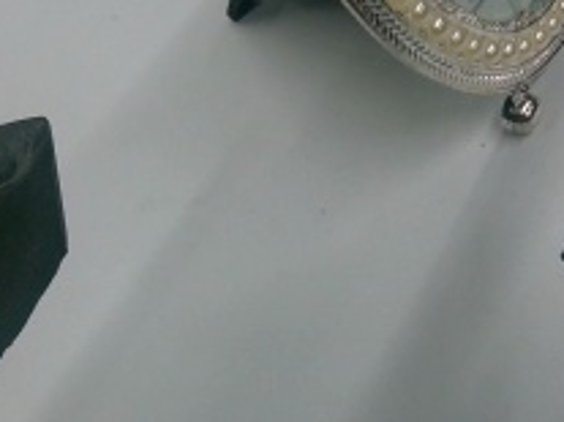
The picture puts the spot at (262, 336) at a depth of 165 millimeters.
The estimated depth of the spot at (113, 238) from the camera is 194 millimeters.
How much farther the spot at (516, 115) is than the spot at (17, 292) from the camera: 88 millimeters.
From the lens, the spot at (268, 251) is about 177 millimeters away.
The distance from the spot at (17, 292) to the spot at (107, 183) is 129 millimeters.
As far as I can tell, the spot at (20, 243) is 81 millimeters from the camera.
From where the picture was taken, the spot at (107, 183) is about 206 millimeters away.
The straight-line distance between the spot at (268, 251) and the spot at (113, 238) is 54 millimeters.
